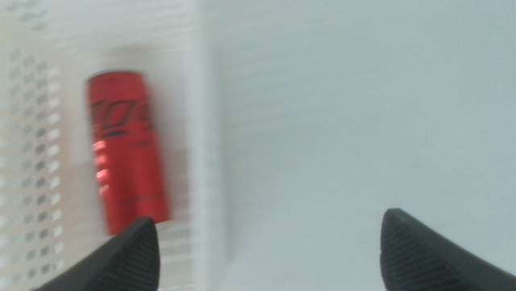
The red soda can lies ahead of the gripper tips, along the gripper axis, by 7 inches.
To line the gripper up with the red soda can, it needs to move 5 inches left.
